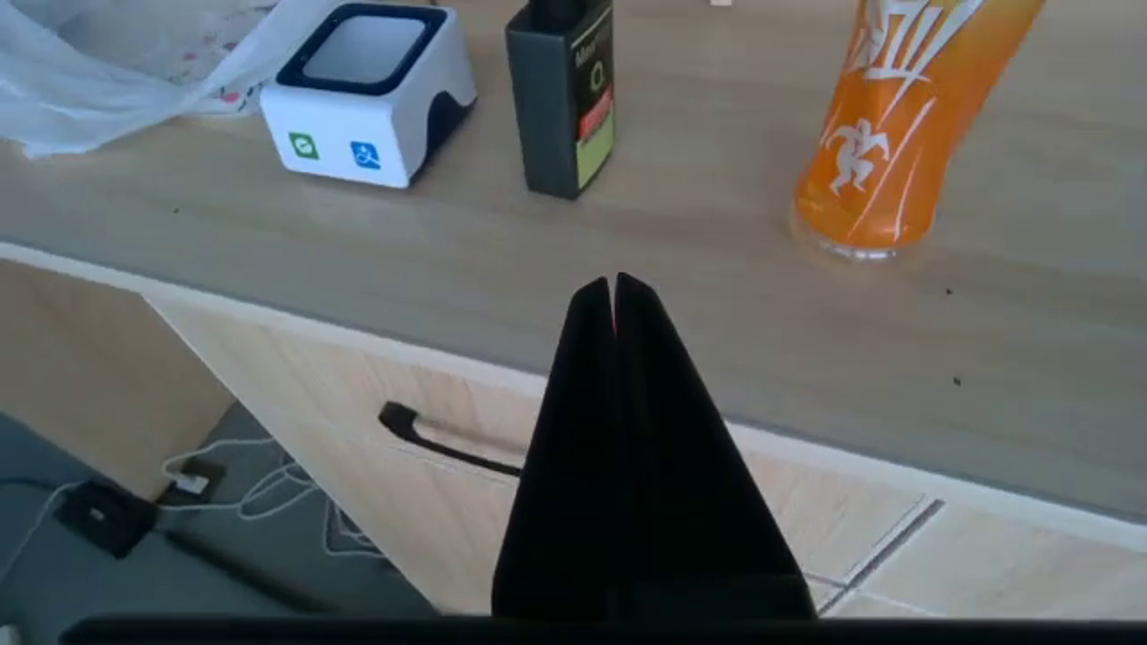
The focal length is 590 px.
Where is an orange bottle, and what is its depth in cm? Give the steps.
Pixel: (895, 124)
Edges: (840, 74), (961, 135)
Apparent size = √((961 - 840)² + (135 - 74)²) = 136 px
Physical size ≈ 5.6 cm
Distance from the camera = focal length × physical size / apparent size = 590 × 5.6 / 136 = 24.3 cm
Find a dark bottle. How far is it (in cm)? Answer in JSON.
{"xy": [563, 99], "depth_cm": 30.2}
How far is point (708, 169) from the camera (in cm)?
36.7
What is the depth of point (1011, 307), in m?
0.288
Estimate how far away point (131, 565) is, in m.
1.234
